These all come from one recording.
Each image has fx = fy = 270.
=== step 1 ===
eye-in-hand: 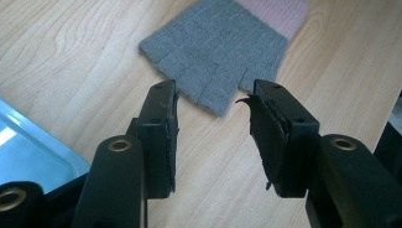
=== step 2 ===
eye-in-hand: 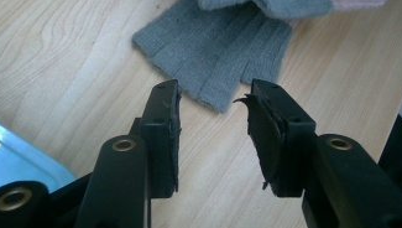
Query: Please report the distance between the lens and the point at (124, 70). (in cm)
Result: Around 20.5cm.
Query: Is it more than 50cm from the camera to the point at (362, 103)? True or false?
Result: False.
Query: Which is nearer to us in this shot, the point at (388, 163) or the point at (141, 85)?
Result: The point at (141, 85).
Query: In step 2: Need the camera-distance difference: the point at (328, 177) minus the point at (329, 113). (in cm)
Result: Around -17.3cm.
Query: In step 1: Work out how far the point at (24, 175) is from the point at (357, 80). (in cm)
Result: Around 30.8cm.
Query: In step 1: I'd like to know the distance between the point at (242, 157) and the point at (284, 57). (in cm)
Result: Around 11.0cm.
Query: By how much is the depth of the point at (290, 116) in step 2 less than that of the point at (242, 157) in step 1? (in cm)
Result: 14.3cm.
